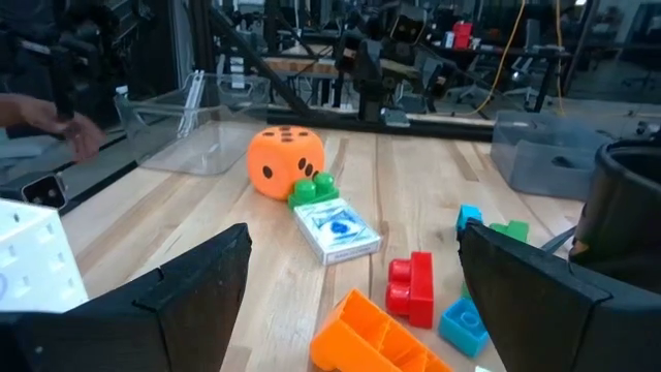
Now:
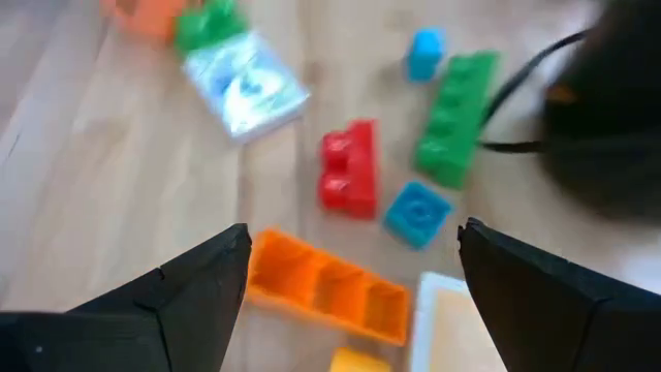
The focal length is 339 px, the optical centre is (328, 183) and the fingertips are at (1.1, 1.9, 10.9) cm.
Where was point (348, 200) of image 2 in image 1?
[411, 302]
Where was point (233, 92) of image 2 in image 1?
[326, 229]
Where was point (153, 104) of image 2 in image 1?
[266, 233]
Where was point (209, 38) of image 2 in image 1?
[313, 198]
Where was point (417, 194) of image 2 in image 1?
[467, 307]
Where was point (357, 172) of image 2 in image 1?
[418, 283]
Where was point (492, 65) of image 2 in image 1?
[523, 230]
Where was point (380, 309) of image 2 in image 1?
out of view
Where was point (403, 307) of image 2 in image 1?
out of view
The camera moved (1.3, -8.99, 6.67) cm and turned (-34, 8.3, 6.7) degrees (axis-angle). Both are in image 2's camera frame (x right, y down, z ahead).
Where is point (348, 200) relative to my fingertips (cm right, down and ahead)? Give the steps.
In image 1: (411, 302)
Lens distortion: small
Corrected for the turn = (411, 302) rotated by (34, -8.3, -6.7) degrees = (359, 87)
Disparity in y = 87 - 200 = -113 px
Pixels from centre = 87 - 183 = -96 px
Depth = (focal length * move down - pixels from centre * move ahead) / disparity = (339 * (-8.99) - (-96) * 6.67) / (-113) = (-3047.61 - (-640.32)) / (-113) = -2407.29 / (-113) = 21.3 cm
Right of the camera = (x - centre x) * depth / focal length = (348 - 328) * 21.3 / 339 = 1.3 cm
Down from the camera = (y - centre y) * depth / focal length = (200 - 183) * 21.3 / 339 = 1.1 cm
From the fingertips = (right, down, depth) - fingertips = (1.3, 1.1, 21.3) - (1.1, 1.9, 10.9) = (0.2, -0.8, 10.4) cm
Would the fingertips close on that exact spot? no
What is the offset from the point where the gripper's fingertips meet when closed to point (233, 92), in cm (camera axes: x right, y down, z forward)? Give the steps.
In image 1: (326, 229)
Lens distortion: small
Corrected for the turn = (326, 229) rotated by (34, -8.3, -6.7) degrees = (265, 18)
Disparity in y = 18 - 92 = -74 px
Pixels from centre = 18 - 183 = -165 px
Depth = (focal length * move down - pixels from centre * move ahead) / disparity = (339 * (-8.99) - (-165) * 6.67) / (-74) = (-3047.61 - (-1100.55)) / (-74) = -1947.06 / (-74) = 26.3 cm
Right of the camera = (x - centre x) * depth / focal length = (233 - 328) * 26.3 / 339 = -7.4 cm
Down from the camera = (y - centre y) * depth / focal length = (92 - 183) * 26.3 / 339 = -7.1 cm
From the fingertips = (right, down, depth) - fingertips = (-7.4, -7.1, 26.3) - (1.1, 1.9, 10.9) = (-8.5, -9.0, 15.4) cm
Would the fingertips close on that exact spot? no
